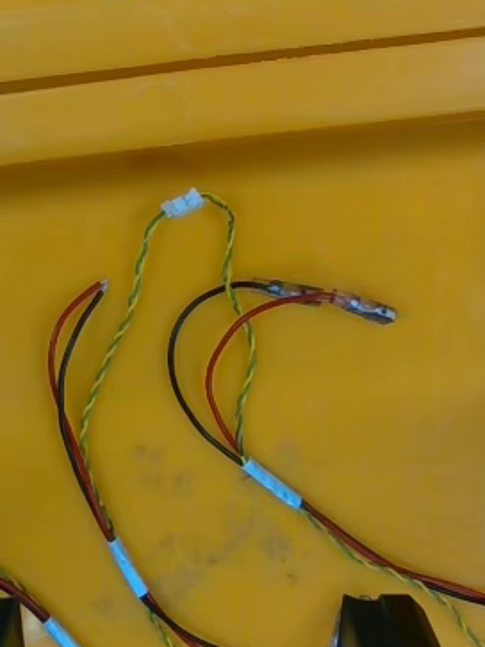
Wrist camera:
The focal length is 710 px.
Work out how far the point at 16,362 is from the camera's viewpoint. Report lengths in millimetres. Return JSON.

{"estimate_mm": 229}

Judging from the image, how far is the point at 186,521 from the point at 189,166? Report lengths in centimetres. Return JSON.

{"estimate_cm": 12.2}

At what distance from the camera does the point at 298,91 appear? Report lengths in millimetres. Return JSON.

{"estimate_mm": 147}

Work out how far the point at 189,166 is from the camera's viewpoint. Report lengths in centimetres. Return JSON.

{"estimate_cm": 21.3}

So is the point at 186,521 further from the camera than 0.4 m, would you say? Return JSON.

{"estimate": false}

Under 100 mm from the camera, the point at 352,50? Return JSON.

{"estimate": false}

